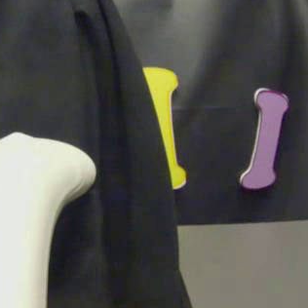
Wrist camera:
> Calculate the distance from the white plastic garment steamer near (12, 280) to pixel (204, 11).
878 millimeters
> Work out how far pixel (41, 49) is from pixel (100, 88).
70 millimeters
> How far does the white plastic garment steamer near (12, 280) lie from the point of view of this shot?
107 millimeters
